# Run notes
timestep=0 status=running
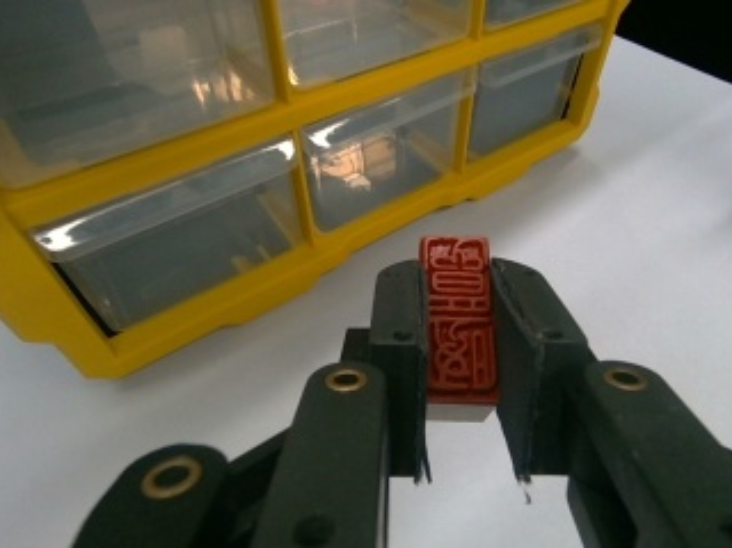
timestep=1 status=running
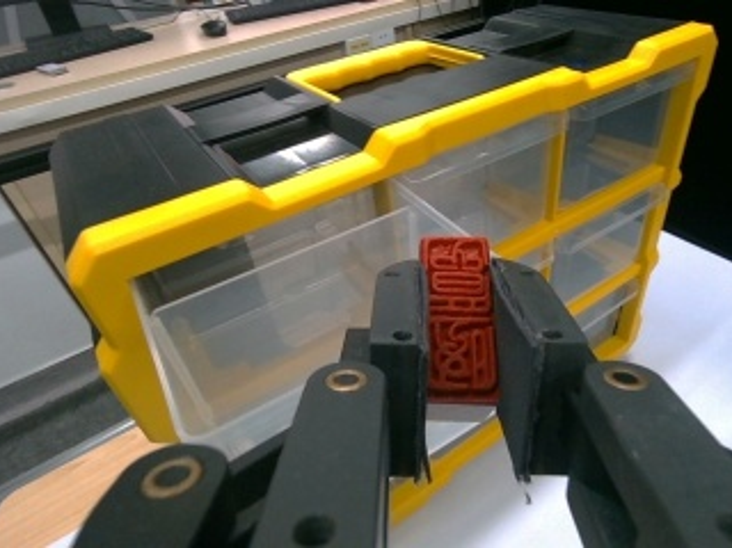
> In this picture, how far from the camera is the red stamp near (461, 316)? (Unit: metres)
0.098
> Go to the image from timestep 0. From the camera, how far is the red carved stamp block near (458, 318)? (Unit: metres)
0.088
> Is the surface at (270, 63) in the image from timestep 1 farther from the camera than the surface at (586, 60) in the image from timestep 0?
Yes
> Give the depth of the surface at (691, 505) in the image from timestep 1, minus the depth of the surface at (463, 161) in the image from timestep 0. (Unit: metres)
-0.293
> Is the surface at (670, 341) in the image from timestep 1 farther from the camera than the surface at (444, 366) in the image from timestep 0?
Yes
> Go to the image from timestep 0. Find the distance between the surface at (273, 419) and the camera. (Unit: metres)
0.260
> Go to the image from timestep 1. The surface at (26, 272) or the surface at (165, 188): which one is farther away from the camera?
surface at (26, 272)
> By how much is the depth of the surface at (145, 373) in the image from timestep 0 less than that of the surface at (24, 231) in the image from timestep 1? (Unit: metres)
0.965
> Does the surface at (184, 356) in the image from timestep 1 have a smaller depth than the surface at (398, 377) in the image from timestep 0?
No
